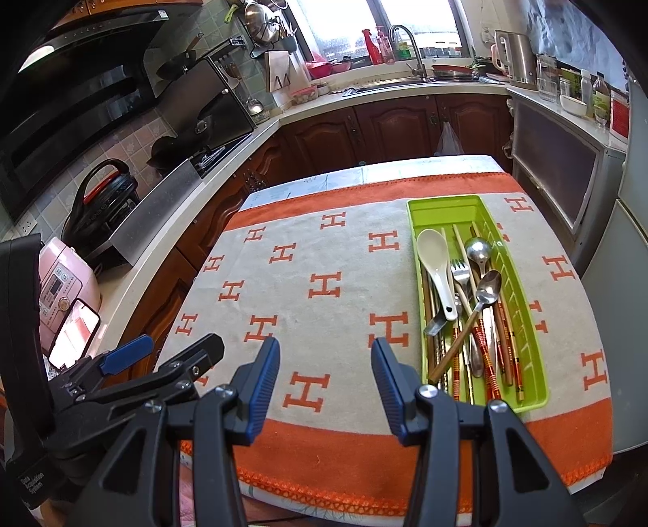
Input: By how much does the camera's distance to pixel (383, 96) exceed its distance to pixel (496, 221)? No need to be exact. Answer in a sentence.
Output: Measured from the camera, pixel (383, 96) sits behind pixel (496, 221) by 497 millimeters.
Input: What's the camera depth reading for pixel (162, 235)? No need to be exact. Answer in a sentence.
Output: Pixel (162, 235) sits 477 millimeters from the camera.
Input: What's the depth of pixel (151, 265) in this frame? No need to be exact. Answer in a sentence.
Output: From the viewpoint of this photo, pixel (151, 265) is 441 millimeters away.
Input: Tell me the depth offset from pixel (468, 427) to pixel (361, 455). No need to be exact. Answer in a sentence.
Output: Depth-wise, pixel (361, 455) exceeds pixel (468, 427) by 133 millimeters.
